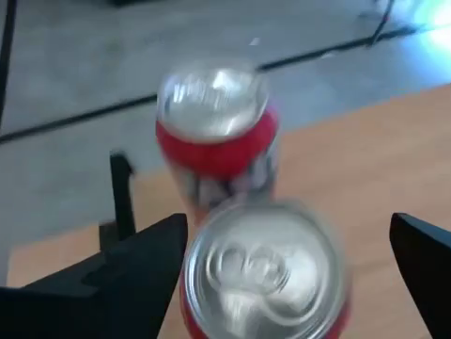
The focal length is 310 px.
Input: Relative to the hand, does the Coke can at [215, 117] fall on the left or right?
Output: Left for the Coke can at [215, 117].
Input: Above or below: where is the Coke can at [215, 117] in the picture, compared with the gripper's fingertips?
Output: The Coke can at [215, 117] appears above the gripper's fingertips in the picture.
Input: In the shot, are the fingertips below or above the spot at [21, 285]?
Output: In the shot, the fingertips are above the spot at [21, 285].
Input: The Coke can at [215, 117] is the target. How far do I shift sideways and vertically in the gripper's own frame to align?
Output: Go 3.0 cm to the left and 3.1 cm up.
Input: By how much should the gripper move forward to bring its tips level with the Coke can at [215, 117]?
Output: It's 4.5 cm.
